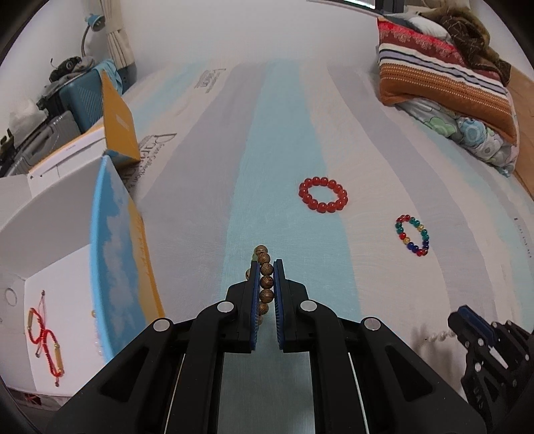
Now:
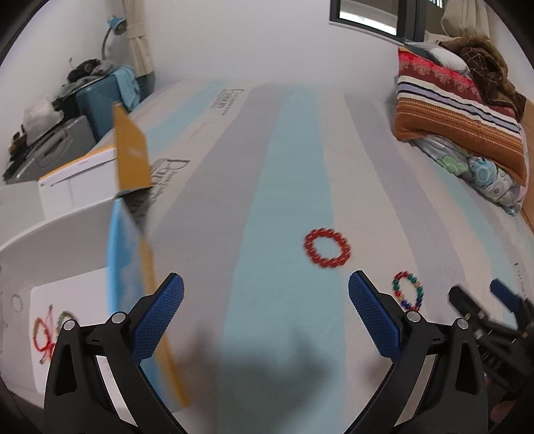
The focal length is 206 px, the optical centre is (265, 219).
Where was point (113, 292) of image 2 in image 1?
[96, 234]
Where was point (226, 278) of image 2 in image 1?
[220, 231]
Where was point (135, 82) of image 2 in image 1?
[116, 74]
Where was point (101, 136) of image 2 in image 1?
[86, 129]
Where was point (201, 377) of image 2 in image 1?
hidden
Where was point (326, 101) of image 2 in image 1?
[309, 73]
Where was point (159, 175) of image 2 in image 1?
[146, 150]
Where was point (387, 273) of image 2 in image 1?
[389, 217]
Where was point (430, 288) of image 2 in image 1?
[435, 233]
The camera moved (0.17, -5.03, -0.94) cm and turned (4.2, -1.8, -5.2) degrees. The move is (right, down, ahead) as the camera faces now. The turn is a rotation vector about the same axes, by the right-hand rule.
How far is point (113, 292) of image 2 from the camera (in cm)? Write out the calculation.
Same point in image 1: (96, 234)
Lens distortion: too large to triangulate
Estimated depth ≈ 12.3 cm
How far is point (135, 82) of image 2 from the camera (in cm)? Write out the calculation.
Same point in image 1: (116, 74)
Lens distortion: too large to triangulate
Estimated depth ≈ 74.0 cm
